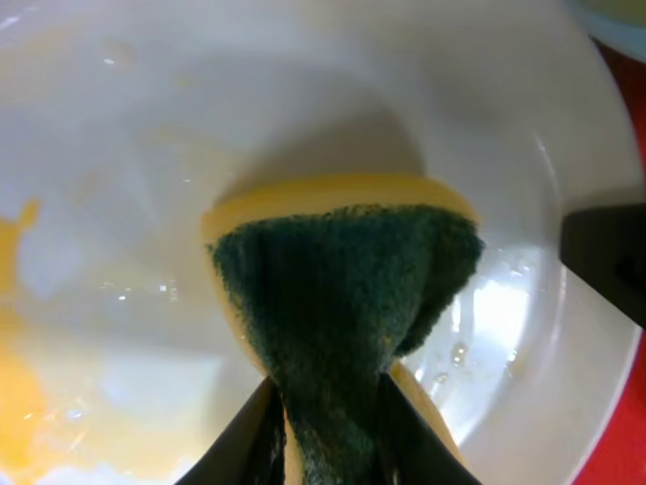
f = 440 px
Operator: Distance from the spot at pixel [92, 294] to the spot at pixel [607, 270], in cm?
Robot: That's roughly 12.6 cm.
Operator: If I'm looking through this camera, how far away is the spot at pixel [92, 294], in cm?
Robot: I'd say 10.0 cm.
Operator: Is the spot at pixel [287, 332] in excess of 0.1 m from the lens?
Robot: no
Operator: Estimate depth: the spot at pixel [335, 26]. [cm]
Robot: 9.5 cm or so.
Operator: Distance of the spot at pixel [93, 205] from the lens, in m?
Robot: It's 0.095 m away.
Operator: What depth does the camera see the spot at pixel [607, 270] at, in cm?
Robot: The depth is 11.0 cm.
